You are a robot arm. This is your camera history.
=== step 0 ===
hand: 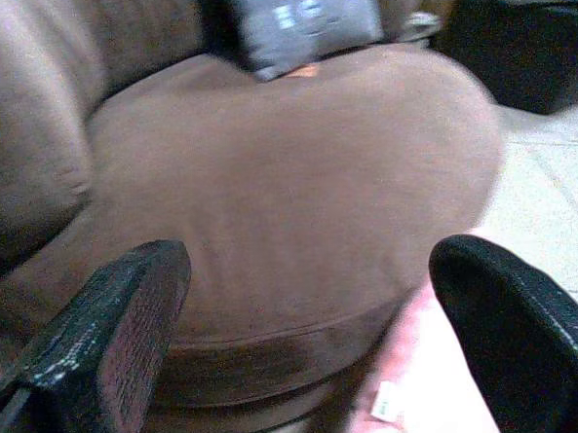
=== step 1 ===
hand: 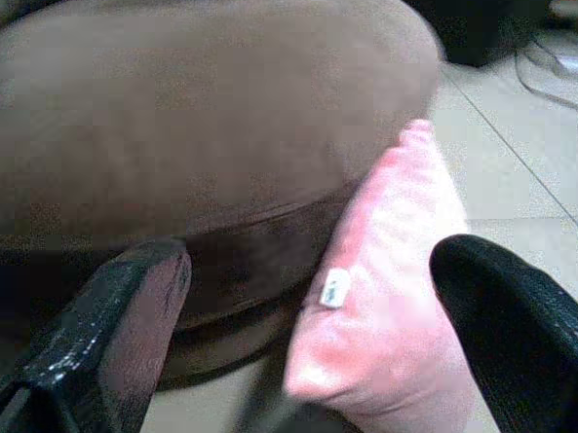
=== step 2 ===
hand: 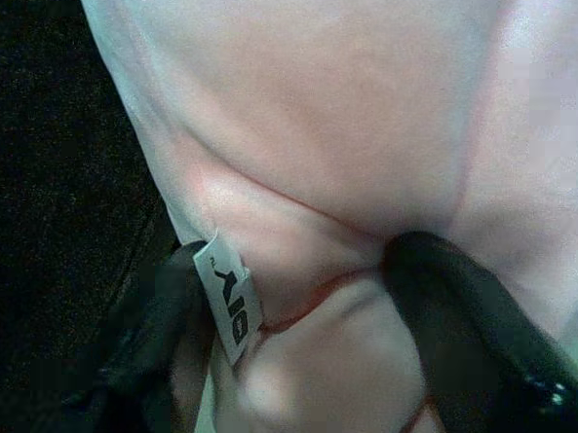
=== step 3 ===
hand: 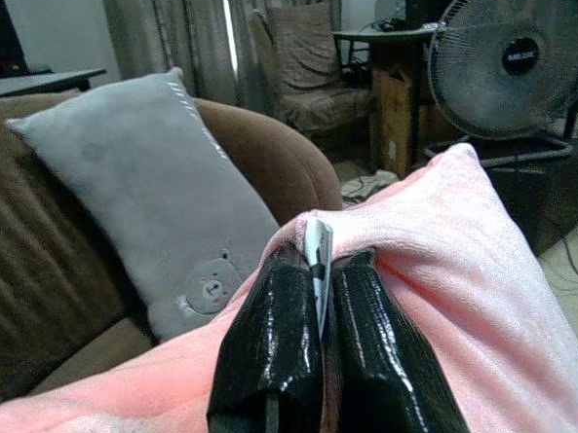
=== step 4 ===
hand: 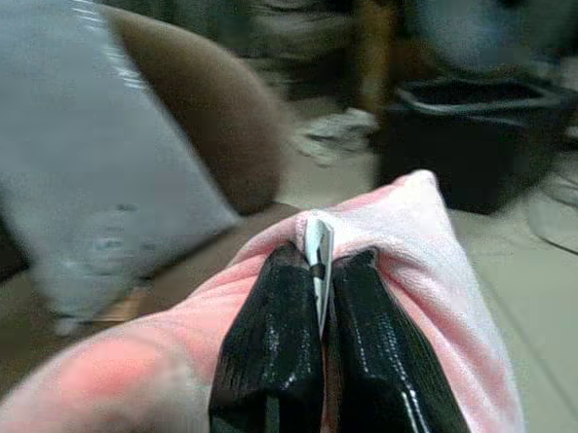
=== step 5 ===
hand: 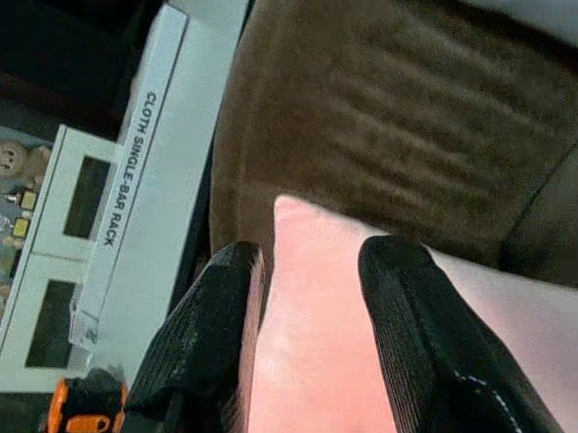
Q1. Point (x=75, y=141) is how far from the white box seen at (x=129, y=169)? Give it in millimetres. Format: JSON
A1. {"result_mm": 315}

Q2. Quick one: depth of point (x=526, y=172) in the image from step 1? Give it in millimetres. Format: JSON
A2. {"result_mm": 1033}

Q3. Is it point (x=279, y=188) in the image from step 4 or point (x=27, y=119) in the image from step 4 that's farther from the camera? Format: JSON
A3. {"result": "point (x=279, y=188) in the image from step 4"}

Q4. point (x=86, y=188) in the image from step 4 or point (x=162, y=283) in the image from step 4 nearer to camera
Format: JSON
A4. {"result": "point (x=86, y=188) in the image from step 4"}

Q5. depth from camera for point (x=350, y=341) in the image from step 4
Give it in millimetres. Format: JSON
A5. {"result_mm": 65}

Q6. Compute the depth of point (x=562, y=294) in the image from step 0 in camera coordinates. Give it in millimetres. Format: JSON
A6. {"result_mm": 71}

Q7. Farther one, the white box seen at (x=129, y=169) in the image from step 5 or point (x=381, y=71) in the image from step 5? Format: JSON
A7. {"result": "white box seen at (x=129, y=169) in the image from step 5"}

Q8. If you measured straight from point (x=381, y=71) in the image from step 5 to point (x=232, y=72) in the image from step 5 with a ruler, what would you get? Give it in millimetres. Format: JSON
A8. {"result_mm": 161}

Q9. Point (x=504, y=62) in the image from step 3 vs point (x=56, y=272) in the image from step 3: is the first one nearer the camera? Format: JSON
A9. {"result": false}

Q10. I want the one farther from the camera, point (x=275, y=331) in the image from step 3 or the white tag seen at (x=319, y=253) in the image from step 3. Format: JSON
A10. {"result": "white tag seen at (x=319, y=253) in the image from step 3"}

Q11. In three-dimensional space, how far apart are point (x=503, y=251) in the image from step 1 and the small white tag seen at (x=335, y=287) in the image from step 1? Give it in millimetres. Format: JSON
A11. {"result_mm": 254}

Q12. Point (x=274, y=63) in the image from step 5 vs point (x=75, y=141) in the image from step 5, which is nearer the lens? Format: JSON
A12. {"result": "point (x=274, y=63) in the image from step 5"}

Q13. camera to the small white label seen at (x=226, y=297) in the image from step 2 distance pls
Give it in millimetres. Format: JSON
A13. {"result_mm": 86}

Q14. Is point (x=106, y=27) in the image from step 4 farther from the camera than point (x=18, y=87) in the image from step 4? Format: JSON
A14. {"result": true}

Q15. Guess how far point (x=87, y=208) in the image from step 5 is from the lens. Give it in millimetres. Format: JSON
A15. {"result_mm": 983}

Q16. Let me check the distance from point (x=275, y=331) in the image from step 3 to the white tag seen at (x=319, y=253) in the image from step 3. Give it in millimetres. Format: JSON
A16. {"result_mm": 26}

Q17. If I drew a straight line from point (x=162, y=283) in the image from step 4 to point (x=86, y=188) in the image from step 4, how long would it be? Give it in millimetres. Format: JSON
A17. {"result_mm": 156}

